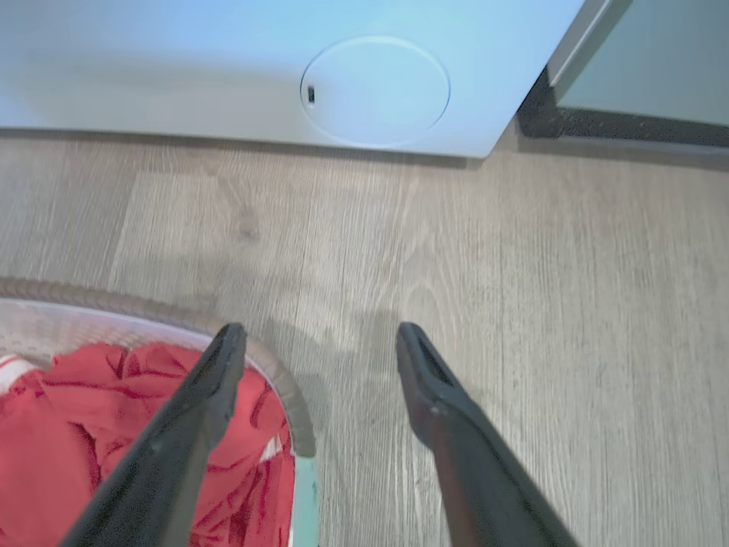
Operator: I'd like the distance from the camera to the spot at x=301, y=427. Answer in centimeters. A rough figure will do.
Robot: 17cm
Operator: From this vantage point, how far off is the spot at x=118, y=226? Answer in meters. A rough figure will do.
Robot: 0.33m
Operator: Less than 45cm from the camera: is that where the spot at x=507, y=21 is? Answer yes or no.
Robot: yes
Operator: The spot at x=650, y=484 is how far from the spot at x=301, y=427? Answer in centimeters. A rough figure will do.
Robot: 31cm
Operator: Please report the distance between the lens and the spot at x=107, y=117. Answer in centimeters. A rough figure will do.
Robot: 30cm
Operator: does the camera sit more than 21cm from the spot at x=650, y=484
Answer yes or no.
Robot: yes
